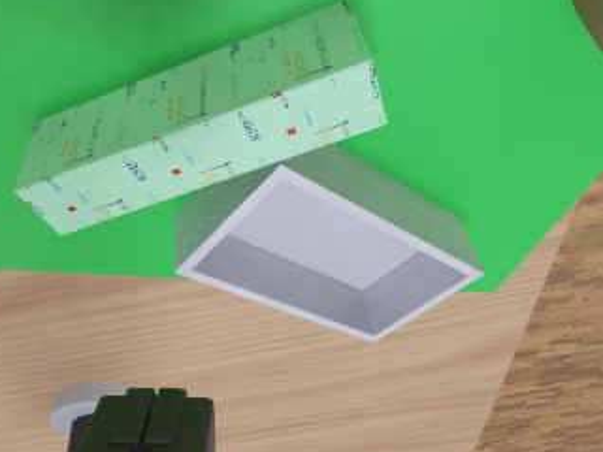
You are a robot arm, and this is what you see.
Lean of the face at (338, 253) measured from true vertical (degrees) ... 90°
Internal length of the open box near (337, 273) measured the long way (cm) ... 14.8cm
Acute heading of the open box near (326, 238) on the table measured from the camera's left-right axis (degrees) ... 40°
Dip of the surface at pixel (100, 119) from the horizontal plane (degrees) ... 90°
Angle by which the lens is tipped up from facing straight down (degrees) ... 49°
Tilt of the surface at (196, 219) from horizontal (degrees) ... 90°
